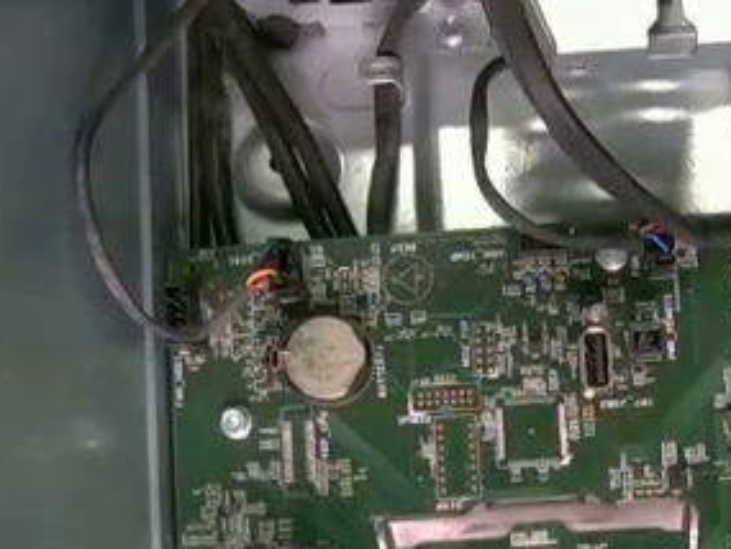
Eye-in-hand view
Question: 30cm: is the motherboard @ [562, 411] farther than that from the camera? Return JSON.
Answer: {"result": false}

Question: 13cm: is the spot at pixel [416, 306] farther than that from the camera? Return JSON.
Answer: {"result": true}

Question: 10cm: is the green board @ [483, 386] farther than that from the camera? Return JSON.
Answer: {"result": true}

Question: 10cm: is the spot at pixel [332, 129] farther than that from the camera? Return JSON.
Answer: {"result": true}

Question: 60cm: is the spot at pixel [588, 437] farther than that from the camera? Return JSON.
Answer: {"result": false}

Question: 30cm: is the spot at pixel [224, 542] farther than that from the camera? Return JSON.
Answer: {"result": false}

